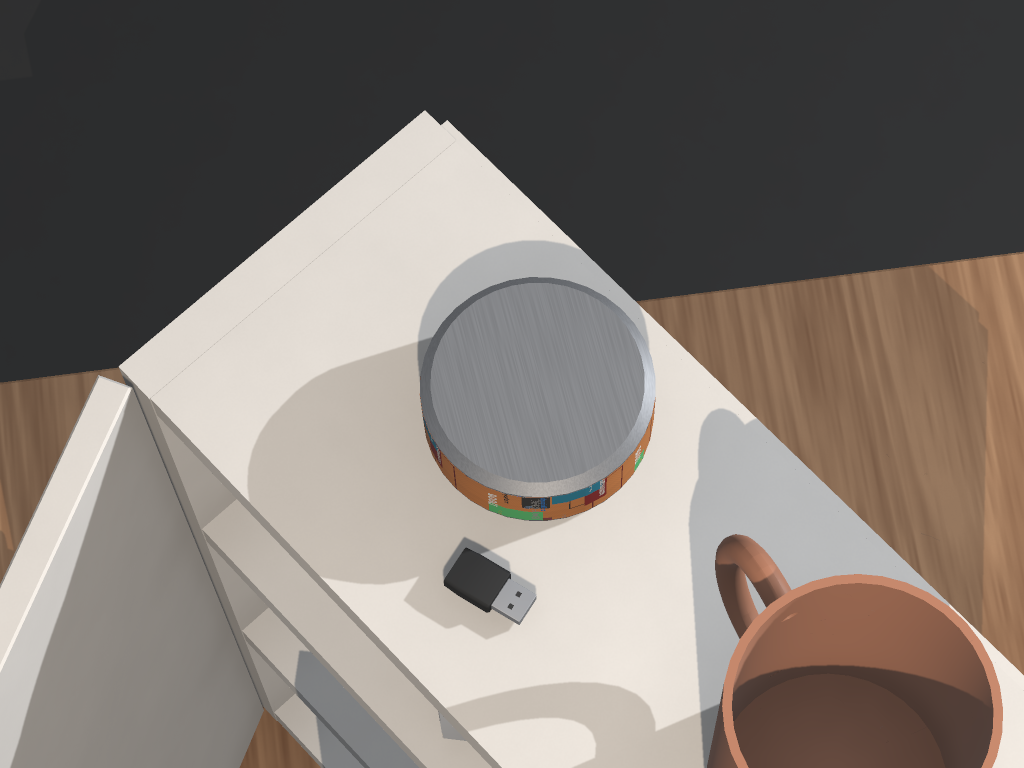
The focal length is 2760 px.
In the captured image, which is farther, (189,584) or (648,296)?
(648,296)

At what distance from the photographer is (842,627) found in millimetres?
924

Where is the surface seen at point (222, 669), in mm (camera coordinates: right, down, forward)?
(-141, 139, 1343)

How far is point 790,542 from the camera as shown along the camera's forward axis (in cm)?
100.1

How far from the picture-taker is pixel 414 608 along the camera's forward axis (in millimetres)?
994

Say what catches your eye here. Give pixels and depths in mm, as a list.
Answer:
- can [538,398]: 985 mm

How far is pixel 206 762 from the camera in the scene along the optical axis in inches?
54.33

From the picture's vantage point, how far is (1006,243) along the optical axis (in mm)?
2401

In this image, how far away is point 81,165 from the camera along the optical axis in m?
2.444

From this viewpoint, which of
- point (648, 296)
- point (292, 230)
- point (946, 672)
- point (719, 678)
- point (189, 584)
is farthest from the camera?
point (648, 296)

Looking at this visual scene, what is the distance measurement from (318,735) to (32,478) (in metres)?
0.224

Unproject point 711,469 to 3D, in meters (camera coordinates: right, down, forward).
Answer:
(0.073, 0.031, 1.011)

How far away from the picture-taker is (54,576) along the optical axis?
3.327ft

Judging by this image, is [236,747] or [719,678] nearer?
[719,678]

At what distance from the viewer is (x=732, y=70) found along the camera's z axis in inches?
97.12

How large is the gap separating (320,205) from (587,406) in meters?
0.143

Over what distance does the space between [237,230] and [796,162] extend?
496 mm

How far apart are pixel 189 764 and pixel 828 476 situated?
40.0 centimetres
